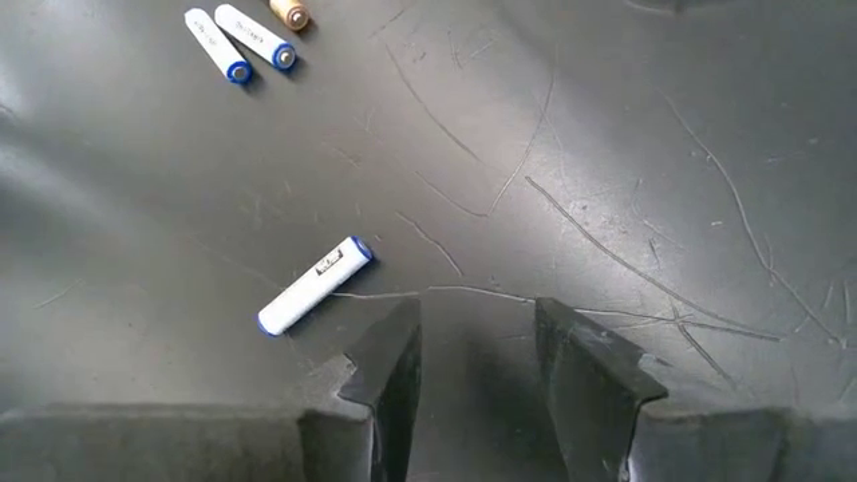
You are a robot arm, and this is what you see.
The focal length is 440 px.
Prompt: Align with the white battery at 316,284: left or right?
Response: left

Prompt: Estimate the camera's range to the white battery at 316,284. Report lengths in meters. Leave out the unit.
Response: 0.141

